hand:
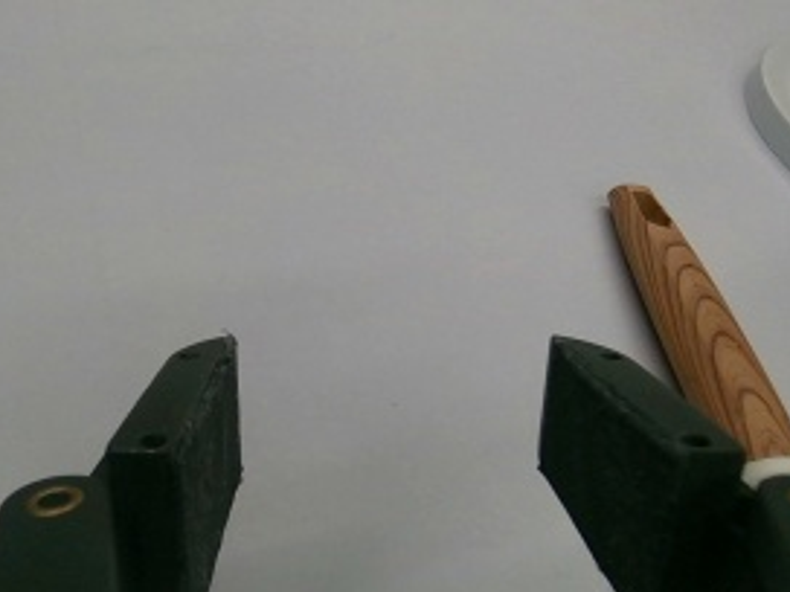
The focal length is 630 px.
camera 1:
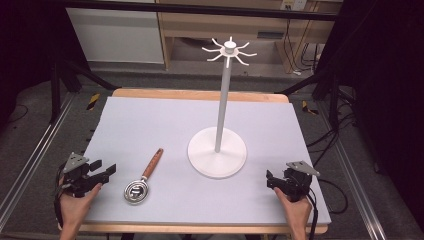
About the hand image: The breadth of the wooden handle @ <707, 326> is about 2.1 centimeters.
